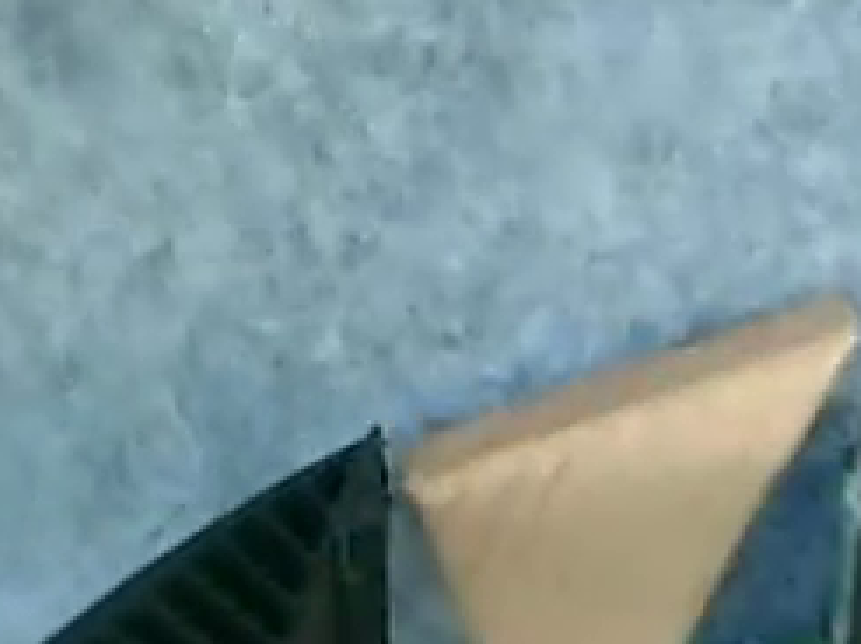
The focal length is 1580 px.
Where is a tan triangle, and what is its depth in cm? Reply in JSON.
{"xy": [593, 505], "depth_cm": 11.4}
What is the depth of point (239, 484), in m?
0.125
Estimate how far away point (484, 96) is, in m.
0.112
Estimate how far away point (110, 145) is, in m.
0.116
